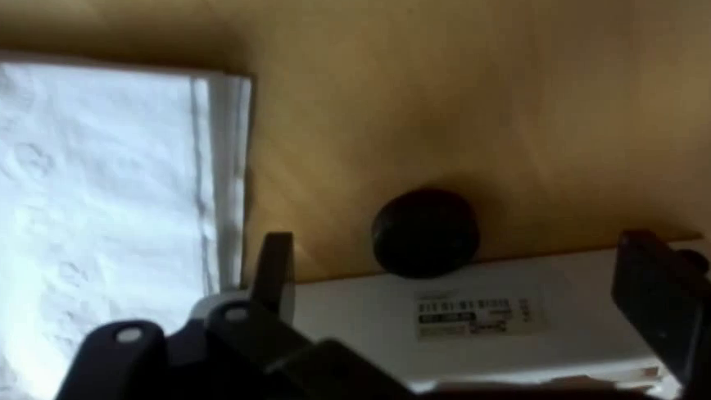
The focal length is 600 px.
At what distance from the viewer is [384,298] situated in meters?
0.184

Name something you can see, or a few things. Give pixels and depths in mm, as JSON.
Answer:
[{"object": "folded white napkin", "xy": [22, 221], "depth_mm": 160}, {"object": "round black disc", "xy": [424, 234], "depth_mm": 167}, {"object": "barcode label", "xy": [479, 316], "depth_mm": 177}]

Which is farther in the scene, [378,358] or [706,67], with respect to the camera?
[378,358]

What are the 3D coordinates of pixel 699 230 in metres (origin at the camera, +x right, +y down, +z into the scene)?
(0.102, 0.009, 0.180)

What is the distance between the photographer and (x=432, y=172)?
160 mm

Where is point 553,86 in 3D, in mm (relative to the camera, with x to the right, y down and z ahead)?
(47, -27, 142)

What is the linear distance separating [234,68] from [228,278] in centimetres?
7.2

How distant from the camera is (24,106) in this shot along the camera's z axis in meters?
0.135

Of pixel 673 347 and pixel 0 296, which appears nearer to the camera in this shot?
pixel 673 347

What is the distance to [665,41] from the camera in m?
0.135

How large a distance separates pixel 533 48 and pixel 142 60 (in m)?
0.088

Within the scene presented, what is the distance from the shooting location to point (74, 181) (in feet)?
0.495

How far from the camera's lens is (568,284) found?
0.179 metres

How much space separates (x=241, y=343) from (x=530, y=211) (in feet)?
0.319

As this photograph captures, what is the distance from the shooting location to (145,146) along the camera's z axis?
0.144 metres

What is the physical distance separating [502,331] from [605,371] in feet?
0.092

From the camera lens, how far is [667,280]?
0.136 meters
